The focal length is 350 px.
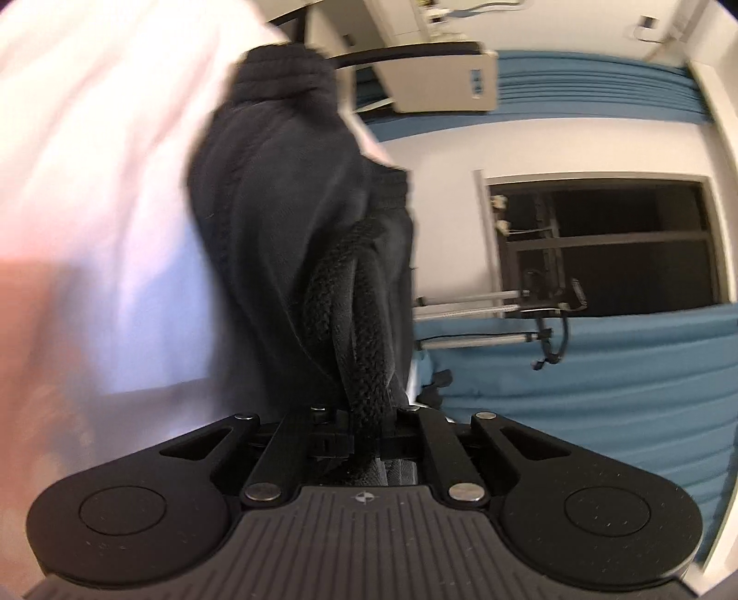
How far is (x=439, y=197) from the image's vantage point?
1565mm

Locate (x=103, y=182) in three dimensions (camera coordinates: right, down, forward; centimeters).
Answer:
(-10.7, -5.2, 10.6)

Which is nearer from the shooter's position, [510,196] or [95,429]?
[95,429]

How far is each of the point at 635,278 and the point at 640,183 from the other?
52.2cm

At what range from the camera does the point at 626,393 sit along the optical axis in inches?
48.19

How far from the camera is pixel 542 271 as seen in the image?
1.511 metres

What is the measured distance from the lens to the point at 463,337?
1217 mm

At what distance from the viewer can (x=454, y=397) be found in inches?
59.77

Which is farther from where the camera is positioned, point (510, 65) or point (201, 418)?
point (510, 65)

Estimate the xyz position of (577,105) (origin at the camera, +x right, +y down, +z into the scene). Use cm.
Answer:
(103.1, -98.4, 123.0)

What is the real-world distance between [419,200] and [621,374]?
4.154 ft

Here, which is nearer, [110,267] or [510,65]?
[110,267]

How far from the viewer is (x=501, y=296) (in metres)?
1.233

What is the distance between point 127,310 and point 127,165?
0.063 metres

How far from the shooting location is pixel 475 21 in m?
1.102

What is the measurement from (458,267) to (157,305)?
1.510m

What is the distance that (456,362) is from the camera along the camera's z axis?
4.916 ft

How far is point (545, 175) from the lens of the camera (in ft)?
4.606

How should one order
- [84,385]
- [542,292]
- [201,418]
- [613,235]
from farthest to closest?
1. [613,235]
2. [542,292]
3. [201,418]
4. [84,385]

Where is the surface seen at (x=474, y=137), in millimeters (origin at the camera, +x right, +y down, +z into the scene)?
(542, -844, 1498)

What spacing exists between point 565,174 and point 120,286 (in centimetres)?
176.2

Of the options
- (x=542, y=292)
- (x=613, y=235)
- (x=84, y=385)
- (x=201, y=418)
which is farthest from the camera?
(x=613, y=235)

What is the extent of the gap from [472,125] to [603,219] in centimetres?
81.9
